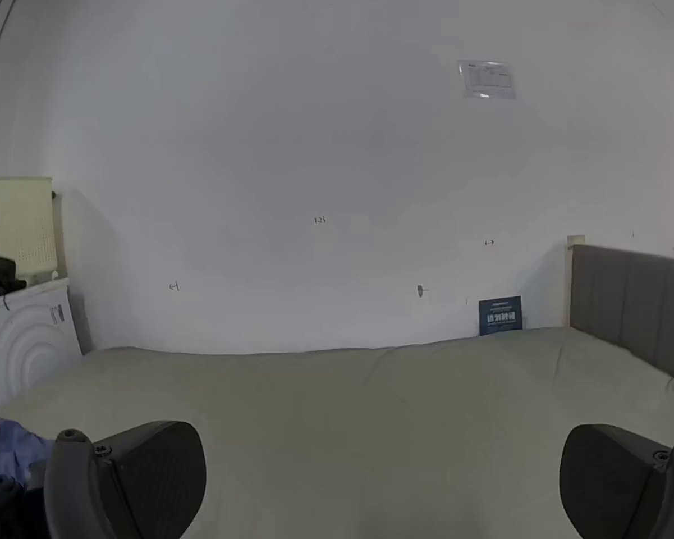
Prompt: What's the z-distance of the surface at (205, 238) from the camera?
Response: 119.0 centimeters

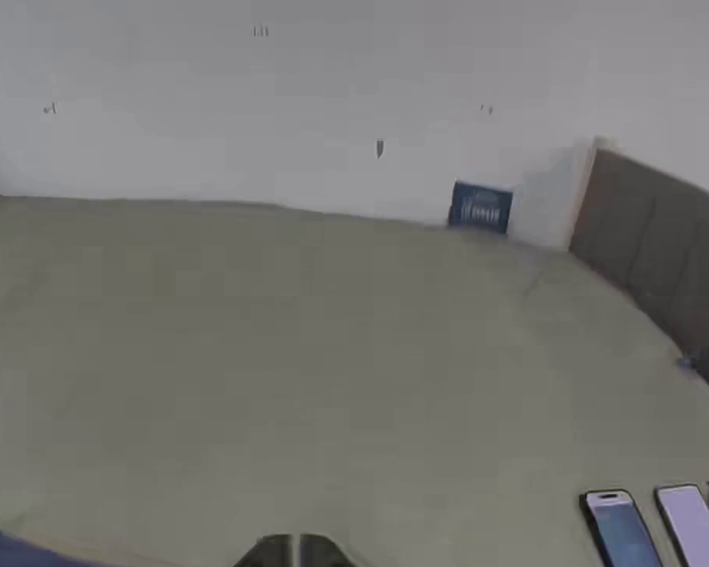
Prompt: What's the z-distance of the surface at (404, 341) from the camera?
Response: 61.2 centimeters

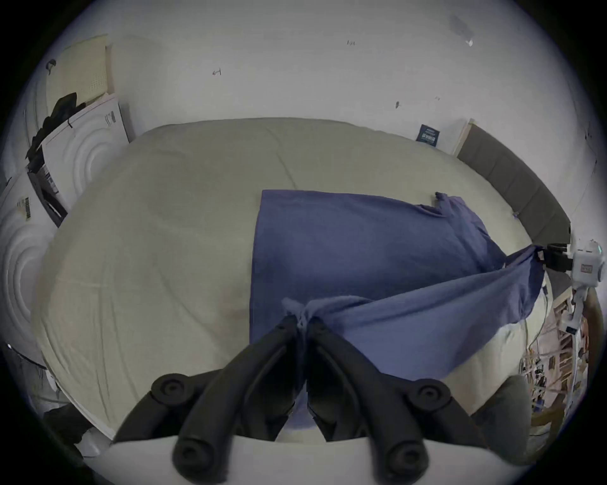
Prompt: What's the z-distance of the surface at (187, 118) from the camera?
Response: 70.6 centimeters

